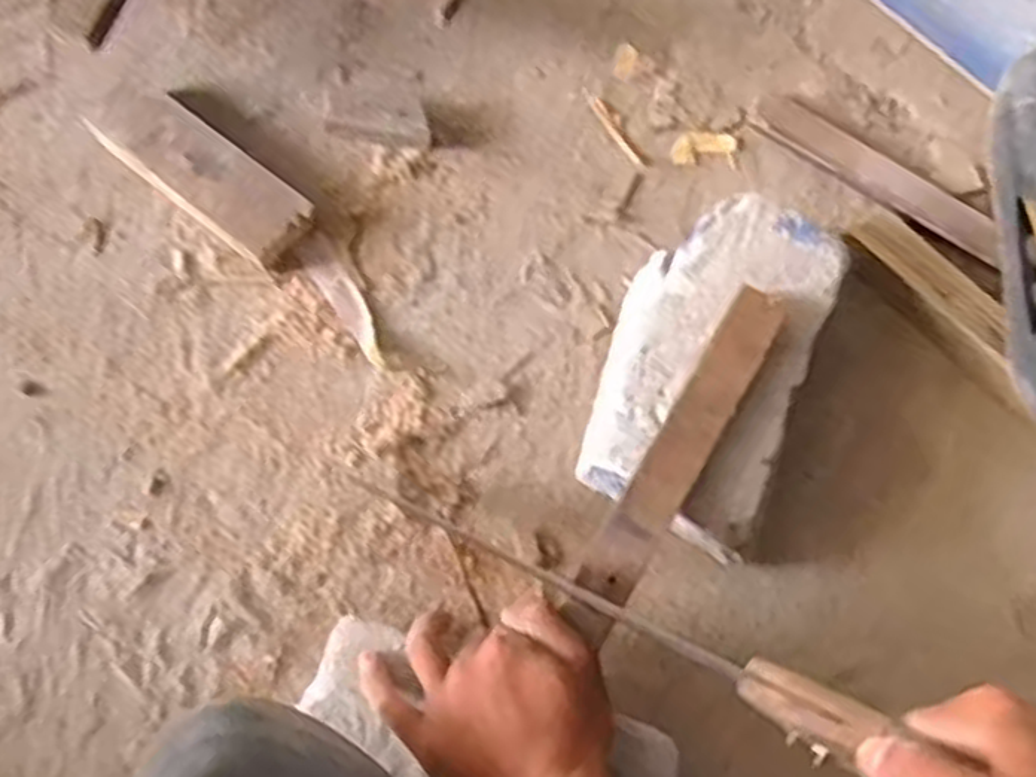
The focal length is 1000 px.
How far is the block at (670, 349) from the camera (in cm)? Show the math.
Edge pixels: (793, 210), (676, 534)
Real size ≈ 21.7 cm
Size in the image = √((793 − 676)² + (534 − 210)²) = 344 px
Distance = focal length × real size / size in the image = 1000 × 21.7 / 344 = 63.1 cm
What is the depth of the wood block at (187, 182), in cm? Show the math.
Edge pixels: (106, 98), (297, 241)
Real size ≈ 16.4 cm
Size in the image = √((297 − 106)² + (241 − 98)²) = 239 px
Distance = focal length × real size / size in the image = 1000 × 16.4 / 239 = 68.6 cm
